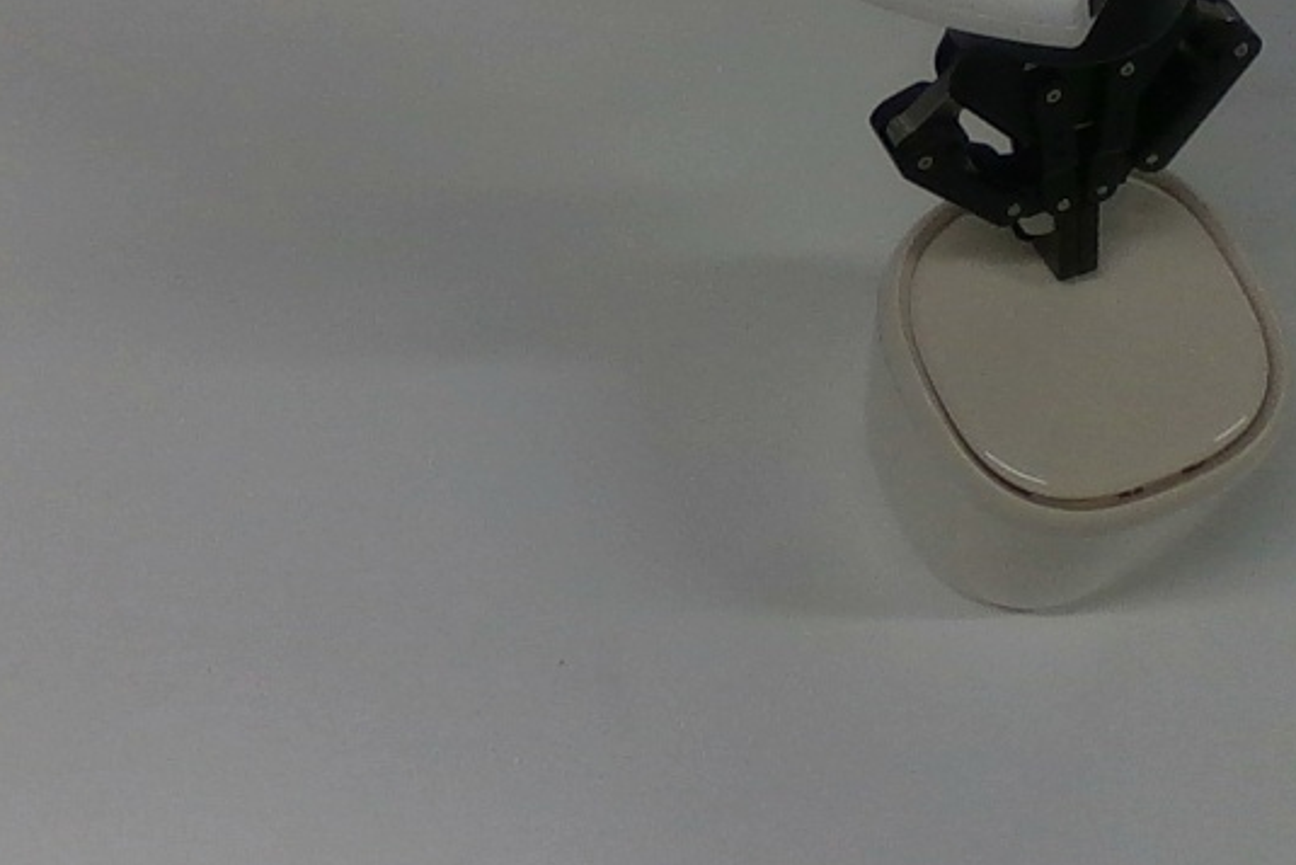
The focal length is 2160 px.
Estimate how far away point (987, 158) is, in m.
0.716
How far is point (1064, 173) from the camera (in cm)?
69.6
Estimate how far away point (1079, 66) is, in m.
0.634
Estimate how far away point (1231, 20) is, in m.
0.693
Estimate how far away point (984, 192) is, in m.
0.697
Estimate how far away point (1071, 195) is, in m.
0.713
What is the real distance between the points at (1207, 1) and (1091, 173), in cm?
6.7
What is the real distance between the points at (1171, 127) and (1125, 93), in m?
0.039
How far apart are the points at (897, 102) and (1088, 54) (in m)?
0.076
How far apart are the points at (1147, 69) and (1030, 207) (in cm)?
7.2
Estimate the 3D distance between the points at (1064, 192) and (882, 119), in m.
0.071
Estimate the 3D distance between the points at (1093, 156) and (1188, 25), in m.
0.054
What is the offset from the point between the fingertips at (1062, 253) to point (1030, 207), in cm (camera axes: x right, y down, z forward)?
-1.6, -1.7, -3.6
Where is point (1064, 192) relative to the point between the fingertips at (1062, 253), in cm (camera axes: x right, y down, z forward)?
-0.6, -2.2, -4.4
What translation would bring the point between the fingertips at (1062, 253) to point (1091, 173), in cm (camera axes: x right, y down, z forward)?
0.2, -2.8, -4.7
